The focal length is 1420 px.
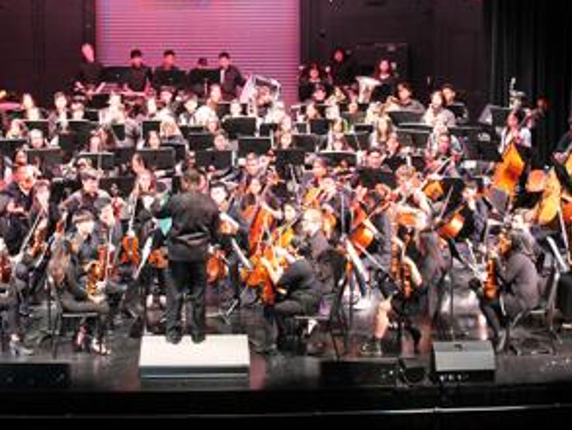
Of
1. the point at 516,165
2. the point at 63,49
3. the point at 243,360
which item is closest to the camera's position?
the point at 243,360

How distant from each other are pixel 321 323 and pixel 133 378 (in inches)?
81.8

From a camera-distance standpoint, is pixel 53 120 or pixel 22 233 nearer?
pixel 22 233

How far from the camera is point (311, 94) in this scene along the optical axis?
18.4 m

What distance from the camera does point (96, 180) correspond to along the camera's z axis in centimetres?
1242

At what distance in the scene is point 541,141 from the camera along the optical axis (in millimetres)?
18630

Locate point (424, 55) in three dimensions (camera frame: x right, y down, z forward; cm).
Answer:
(216, -248, 2218)

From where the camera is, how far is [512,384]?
10382mm

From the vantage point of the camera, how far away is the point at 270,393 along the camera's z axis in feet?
33.5

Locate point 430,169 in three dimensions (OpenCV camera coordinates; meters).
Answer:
(1.37, -0.44, 13.57)

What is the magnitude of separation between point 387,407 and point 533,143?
906 centimetres

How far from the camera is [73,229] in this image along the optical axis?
1193 centimetres

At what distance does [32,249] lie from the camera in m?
11.9

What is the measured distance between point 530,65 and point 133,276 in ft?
28.0

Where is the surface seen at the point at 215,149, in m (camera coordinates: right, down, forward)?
(-0.68, -0.63, 13.80)

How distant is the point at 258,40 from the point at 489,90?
14.8 ft

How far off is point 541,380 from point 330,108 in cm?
571

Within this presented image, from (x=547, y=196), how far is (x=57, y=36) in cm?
1097

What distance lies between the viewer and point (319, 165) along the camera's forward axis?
12565mm

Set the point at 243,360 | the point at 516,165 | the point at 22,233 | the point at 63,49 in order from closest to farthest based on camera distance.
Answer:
the point at 243,360 → the point at 22,233 → the point at 516,165 → the point at 63,49

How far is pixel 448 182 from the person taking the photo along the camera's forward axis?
1233cm

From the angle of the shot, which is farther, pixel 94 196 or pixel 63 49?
pixel 63 49
